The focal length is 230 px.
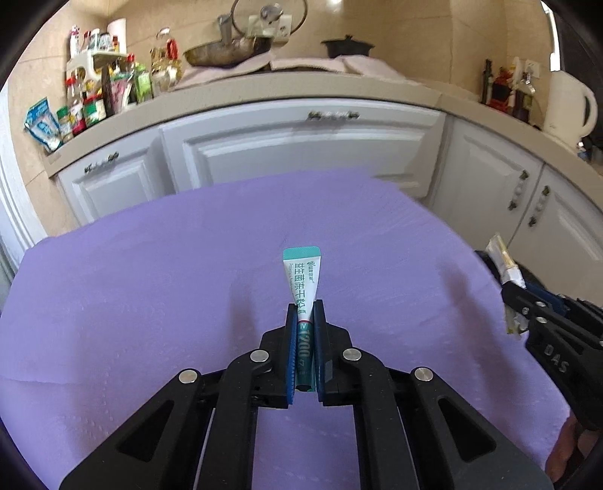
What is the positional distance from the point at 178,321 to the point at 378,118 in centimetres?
59.4

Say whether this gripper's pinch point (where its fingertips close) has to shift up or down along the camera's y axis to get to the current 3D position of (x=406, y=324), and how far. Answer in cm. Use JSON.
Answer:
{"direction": "down", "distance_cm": 2.0}

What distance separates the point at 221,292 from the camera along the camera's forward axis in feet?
0.617

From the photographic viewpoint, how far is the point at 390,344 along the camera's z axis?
5.88 inches

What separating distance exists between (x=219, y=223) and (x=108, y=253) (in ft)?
0.542

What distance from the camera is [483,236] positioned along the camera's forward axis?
1.786ft

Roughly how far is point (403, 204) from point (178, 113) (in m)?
0.492

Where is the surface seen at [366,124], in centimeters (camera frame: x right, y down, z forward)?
(15.6, -32.4, 50.2)

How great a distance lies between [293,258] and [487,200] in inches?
25.97

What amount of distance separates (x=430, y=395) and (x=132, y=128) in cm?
63.2

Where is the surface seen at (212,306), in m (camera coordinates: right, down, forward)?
(-0.076, 0.044, 0.177)

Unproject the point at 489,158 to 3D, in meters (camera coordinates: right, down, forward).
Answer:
(0.514, -0.262, 0.448)

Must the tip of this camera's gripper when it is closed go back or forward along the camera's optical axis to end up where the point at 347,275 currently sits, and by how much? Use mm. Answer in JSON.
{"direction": "forward", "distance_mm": 69}

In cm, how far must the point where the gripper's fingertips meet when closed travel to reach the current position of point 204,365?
8.4

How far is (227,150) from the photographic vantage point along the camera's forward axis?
0.459m

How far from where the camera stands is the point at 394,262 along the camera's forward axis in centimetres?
20.8

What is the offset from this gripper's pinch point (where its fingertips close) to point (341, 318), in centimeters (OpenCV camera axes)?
(2.8, 1.4, 3.7)

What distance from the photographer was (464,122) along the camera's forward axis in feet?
1.591

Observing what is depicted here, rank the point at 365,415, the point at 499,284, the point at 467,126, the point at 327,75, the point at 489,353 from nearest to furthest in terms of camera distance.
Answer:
the point at 365,415, the point at 489,353, the point at 499,284, the point at 327,75, the point at 467,126

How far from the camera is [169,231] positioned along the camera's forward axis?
0.251 metres

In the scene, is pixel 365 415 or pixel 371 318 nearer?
pixel 365 415

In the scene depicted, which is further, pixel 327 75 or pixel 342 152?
pixel 342 152

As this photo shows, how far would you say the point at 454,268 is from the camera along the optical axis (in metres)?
0.198

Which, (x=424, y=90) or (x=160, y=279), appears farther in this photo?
(x=424, y=90)

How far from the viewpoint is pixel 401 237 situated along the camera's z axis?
0.234 metres

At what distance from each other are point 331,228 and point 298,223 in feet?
0.123

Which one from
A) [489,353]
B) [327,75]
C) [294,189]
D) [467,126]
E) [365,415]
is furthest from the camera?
[467,126]
